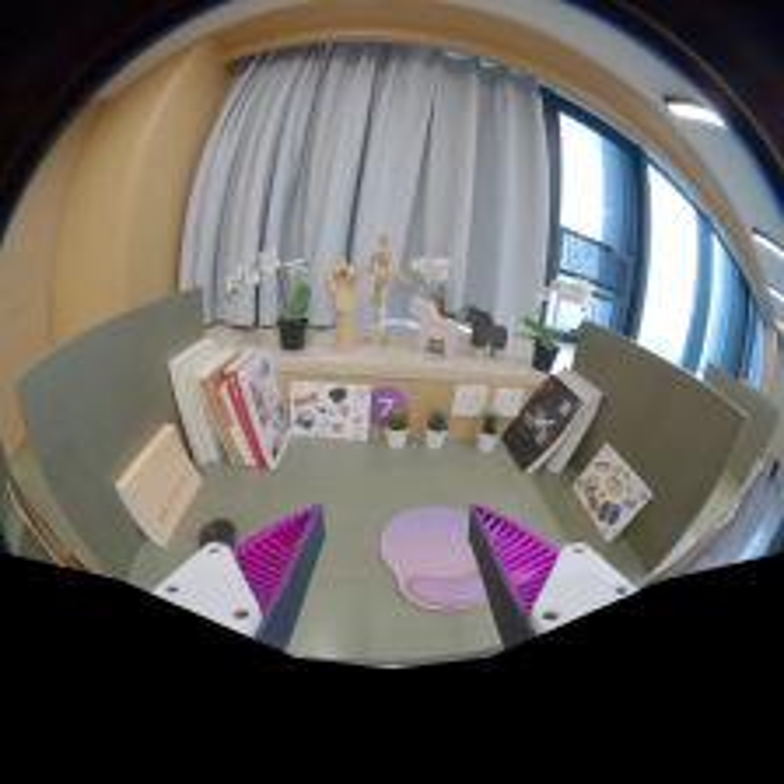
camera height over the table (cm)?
47.6
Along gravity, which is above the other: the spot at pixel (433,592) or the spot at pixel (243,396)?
spot at pixel (243,396)
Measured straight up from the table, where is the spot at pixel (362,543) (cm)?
0.0
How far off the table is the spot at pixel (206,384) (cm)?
21.8
